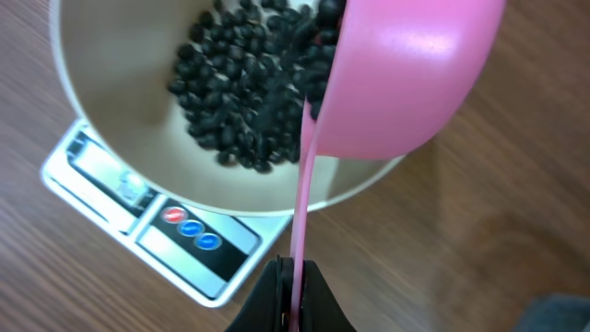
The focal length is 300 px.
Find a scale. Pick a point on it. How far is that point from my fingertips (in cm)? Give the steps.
Where the fingertips would meet: at (291, 275), depth ≈ 9.5 cm
Scale: at (204, 247), depth ≈ 19.9 cm
Ahead = object depth - fingertip depth = 19.9 - 9.5 = 10.4 cm
Right of the fingertips ≈ -5.8 cm
Down from the fingertips ≈ 2.0 cm
Straight-line distance = √(ahead² + right² + down²) = √(10.4² + (-5.8)² + 2.0²) = 12.1 cm
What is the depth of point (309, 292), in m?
0.070
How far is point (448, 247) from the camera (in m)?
0.231
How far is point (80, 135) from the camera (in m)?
0.197
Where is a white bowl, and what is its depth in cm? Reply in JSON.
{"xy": [117, 37], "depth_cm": 14.8}
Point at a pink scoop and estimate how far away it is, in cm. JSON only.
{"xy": [415, 44], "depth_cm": 6.3}
